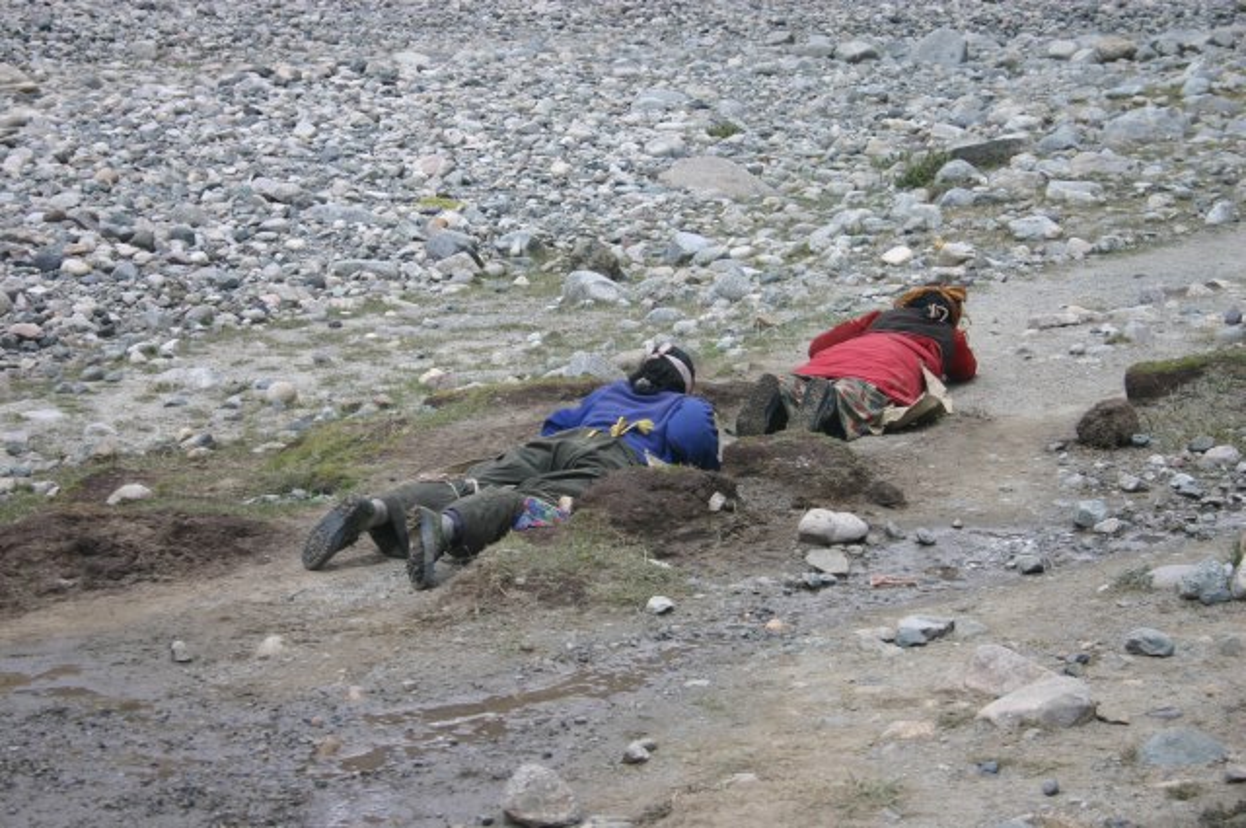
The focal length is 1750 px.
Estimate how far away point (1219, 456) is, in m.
7.225
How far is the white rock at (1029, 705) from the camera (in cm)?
462.5
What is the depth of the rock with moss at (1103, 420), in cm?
751.2
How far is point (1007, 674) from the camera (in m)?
4.973
